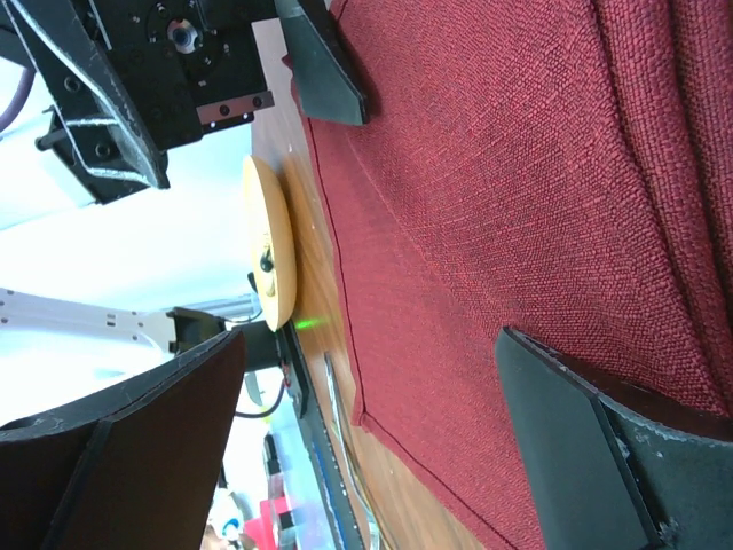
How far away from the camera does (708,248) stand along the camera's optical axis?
0.085m

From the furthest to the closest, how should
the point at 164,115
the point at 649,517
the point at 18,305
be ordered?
1. the point at 18,305
2. the point at 164,115
3. the point at 649,517

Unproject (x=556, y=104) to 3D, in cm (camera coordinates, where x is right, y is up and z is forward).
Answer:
(4.5, 4.4, 11.2)

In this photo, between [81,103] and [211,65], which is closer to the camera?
[81,103]

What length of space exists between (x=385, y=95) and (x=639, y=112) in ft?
0.420

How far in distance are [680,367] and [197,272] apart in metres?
0.869

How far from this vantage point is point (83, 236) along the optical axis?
71.1 cm

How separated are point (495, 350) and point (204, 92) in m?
0.211

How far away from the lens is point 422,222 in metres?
0.186

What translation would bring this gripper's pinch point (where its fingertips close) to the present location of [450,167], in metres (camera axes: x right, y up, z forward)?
(0.028, 0.059, 0.011)

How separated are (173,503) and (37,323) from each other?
409 millimetres

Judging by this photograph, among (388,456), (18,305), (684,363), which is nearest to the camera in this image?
(684,363)

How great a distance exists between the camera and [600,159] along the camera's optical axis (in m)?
0.101

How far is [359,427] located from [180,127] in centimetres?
24.3

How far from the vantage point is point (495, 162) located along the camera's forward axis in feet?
0.452

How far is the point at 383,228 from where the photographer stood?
0.767 feet

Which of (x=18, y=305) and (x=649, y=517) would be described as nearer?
(x=649, y=517)

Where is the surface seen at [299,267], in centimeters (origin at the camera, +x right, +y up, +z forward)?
(-7.8, 1.5, 46.4)

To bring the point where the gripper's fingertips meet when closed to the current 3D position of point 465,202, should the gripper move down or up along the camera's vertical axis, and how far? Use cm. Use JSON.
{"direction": "up", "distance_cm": 4.5}

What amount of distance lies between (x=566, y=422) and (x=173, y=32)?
0.836 ft

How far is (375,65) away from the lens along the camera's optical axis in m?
0.203

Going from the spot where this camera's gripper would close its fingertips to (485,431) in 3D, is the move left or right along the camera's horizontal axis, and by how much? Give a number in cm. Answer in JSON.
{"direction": "right", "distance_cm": 4.3}

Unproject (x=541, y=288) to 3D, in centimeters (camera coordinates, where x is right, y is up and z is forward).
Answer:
(4.7, -0.2, 12.9)

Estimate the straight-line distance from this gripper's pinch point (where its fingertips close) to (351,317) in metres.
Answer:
0.165

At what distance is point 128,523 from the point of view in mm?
80

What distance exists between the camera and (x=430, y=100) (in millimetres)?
166

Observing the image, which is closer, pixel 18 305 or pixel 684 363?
pixel 684 363
